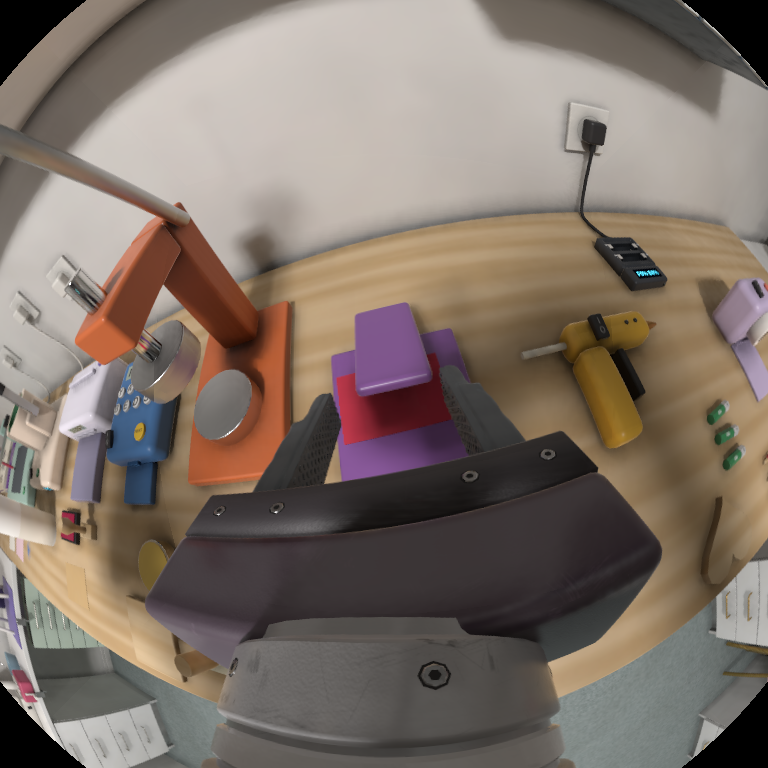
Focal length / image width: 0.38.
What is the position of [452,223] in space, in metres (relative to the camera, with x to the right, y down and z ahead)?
(0.106, -0.248, 0.398)

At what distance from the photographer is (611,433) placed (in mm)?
196

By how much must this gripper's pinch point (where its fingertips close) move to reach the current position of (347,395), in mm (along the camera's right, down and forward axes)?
(-37, 2, 89)

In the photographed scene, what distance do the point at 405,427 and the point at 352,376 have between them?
0.075 meters

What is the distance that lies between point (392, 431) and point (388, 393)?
3.7 centimetres

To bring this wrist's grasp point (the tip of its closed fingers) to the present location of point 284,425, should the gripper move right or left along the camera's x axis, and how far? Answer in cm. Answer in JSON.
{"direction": "left", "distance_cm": 9.9}

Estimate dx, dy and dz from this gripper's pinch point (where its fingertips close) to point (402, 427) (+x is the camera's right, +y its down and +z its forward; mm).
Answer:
(13, 29, 64)

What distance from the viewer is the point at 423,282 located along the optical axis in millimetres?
345

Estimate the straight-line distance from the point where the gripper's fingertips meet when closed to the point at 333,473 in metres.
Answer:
0.111

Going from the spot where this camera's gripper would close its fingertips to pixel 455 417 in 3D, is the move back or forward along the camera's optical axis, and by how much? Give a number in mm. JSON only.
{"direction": "back", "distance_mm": 41}

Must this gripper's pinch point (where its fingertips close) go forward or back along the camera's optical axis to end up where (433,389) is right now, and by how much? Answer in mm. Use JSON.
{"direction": "forward", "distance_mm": 76}

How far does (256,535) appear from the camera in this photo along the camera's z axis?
0.061 meters

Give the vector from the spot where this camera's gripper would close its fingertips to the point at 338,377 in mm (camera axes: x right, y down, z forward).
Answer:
(-48, -15, 101)

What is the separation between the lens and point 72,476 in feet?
1.050

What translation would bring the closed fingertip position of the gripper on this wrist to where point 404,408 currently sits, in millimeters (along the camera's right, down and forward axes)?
(15, 13, 72)

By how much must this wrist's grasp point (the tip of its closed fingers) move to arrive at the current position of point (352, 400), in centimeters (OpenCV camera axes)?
(-3.2, 0.7, 8.6)

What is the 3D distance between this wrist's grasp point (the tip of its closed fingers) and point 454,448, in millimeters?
86

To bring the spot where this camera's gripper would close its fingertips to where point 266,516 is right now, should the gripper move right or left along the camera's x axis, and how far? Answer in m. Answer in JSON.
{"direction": "left", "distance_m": 0.034}

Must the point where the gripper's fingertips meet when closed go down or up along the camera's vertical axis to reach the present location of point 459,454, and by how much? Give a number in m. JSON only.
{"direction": "down", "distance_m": 0.049}

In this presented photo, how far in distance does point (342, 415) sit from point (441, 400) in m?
0.091
